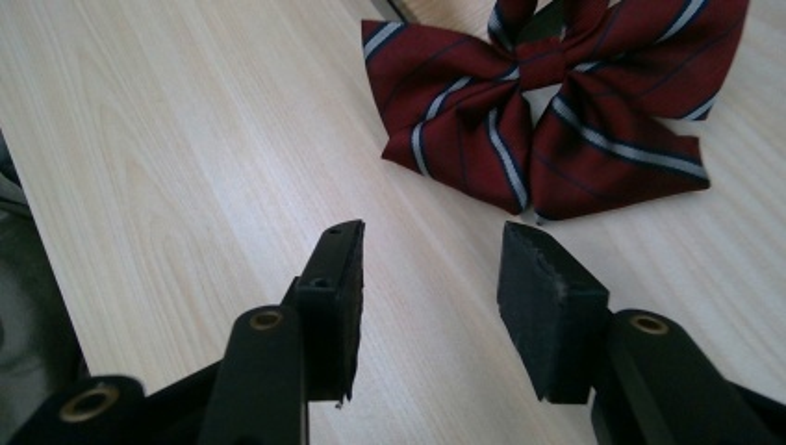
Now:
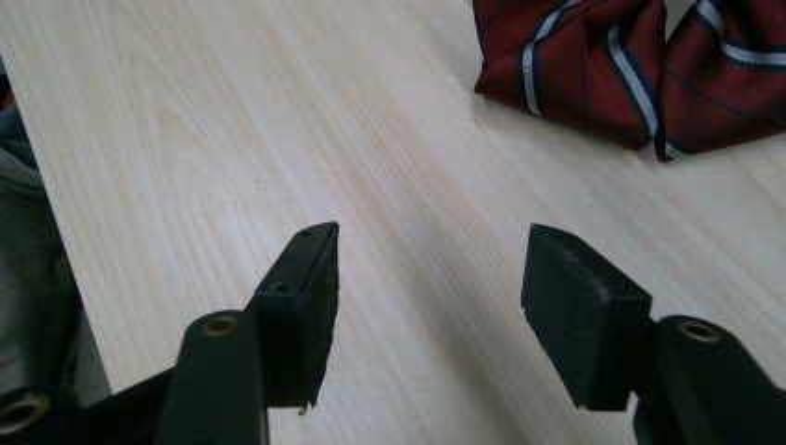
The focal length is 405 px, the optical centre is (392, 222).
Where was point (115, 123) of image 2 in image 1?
[90, 170]
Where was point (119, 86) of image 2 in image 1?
[92, 135]
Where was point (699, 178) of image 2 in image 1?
[568, 238]
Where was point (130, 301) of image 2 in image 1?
[110, 327]
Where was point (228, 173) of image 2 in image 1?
[184, 220]
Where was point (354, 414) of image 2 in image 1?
hidden
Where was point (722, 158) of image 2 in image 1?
[588, 221]
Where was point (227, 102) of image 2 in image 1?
[181, 155]
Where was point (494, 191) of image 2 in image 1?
[398, 244]
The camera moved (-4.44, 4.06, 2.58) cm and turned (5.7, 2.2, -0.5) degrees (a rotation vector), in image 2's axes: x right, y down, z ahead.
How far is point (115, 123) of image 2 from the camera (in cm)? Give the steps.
Match in image 1: (90, 170)
Lens distortion: small
Without the rotation = (90, 170) rotated by (-5.7, -2.2, 0.5) degrees = (68, 207)
Shift in y = 207 - 123 = 84 px
Pixels from centre = 207 - 222 = -15 px
Depth = (focal length * move down - pixels from centre * move ahead) / shift = (405 * 4.06 - (-15) * 2.58) / 84 = (1644.3 - (-38.7)) / 84 = 1683 / 84 = 20.0 cm
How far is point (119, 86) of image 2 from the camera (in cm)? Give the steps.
Match in image 1: (92, 135)
Lens distortion: small
Without the rotation = (92, 135) rotated by (-5.7, -2.2, 0.5) degrees = (73, 172)
Shift in y = 172 - 86 = 86 px
Pixels from centre = 172 - 222 = -50 px
Depth = (focal length * move down - pixels from centre * move ahead) / shift = (405 * 4.06 - (-50) * 2.58) / 86 = (1644.3 - (-129)) / 86 = 1773.3 / 86 = 20.6 cm
